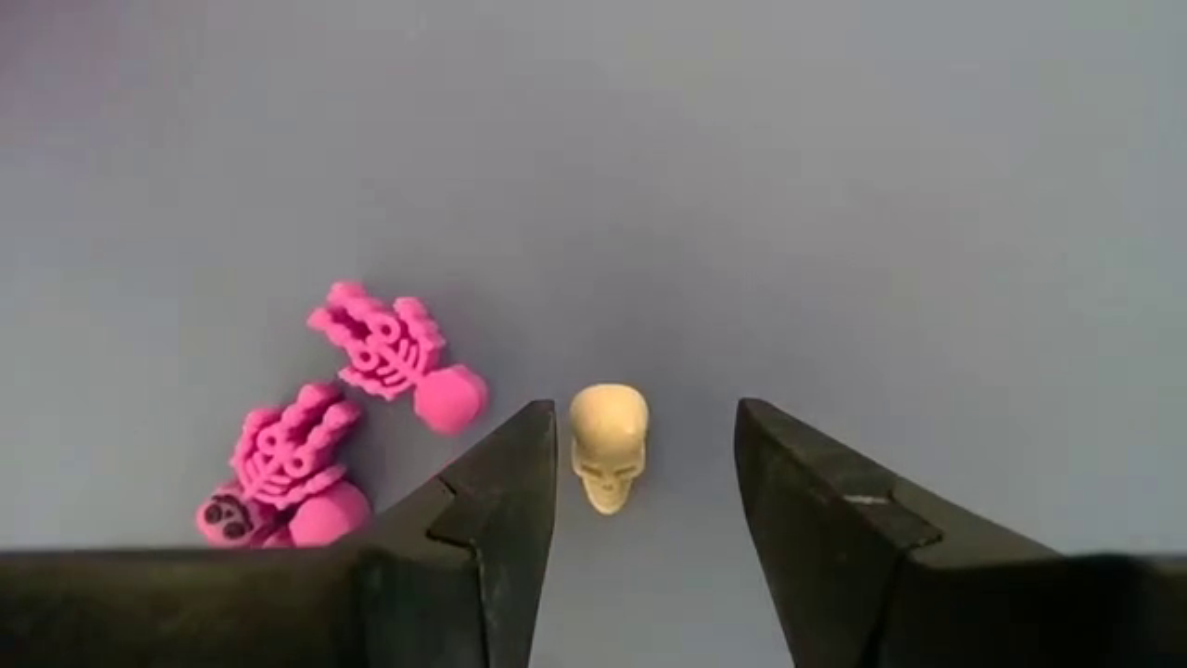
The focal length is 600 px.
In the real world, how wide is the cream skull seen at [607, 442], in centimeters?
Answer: Looks like 1.4 cm.
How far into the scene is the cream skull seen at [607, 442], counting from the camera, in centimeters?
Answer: It's about 10.8 cm away.
